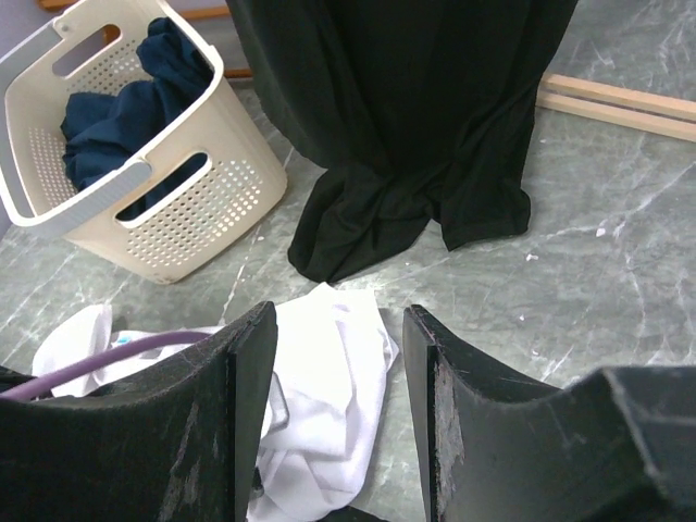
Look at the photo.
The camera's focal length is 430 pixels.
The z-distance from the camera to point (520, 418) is 4 cm.
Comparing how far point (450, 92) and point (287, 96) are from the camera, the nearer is point (287, 96).
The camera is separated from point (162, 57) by 58 cm.
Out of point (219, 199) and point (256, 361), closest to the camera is point (256, 361).
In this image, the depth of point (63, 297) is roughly 63 cm.
